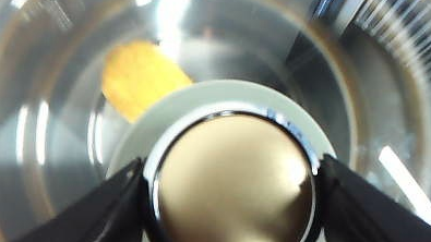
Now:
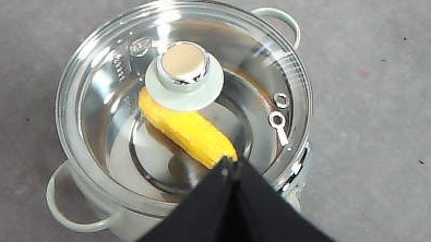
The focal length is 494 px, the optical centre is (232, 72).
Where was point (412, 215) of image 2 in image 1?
out of view
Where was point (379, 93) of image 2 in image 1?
out of view
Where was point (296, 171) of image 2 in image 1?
out of view
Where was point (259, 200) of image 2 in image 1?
on the gripper
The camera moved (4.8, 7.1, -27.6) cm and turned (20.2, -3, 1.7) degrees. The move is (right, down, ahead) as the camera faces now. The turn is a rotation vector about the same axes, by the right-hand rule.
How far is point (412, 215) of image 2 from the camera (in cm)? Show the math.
In image 1: out of view, so can't triangulate
Depth ≈ 56.2 cm
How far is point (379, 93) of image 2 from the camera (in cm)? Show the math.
In image 1: out of view, so can't triangulate
Depth ≈ 65.2 cm
